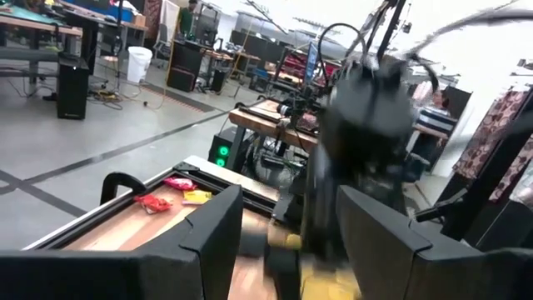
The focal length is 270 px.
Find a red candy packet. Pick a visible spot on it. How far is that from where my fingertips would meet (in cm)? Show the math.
Where the fingertips would meet: pixel (293, 199), depth ≈ 11.0 cm
Red candy packet: pixel (181, 183), depth ≈ 73.1 cm
Forward = object depth − fingertip depth = 73.1 − 11.0 = 62.1 cm
Right of the fingertips ≈ -24.4 cm
Down from the fingertips ≈ 6.6 cm
Distance = √(forward² + right² + down²) = √(62.1² + (-24.4)² + 6.6²) = 67.0 cm
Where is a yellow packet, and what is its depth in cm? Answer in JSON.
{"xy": [195, 197], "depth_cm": 70.8}
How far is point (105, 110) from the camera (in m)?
3.558
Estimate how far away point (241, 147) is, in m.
2.072
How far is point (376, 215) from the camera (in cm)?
7.8
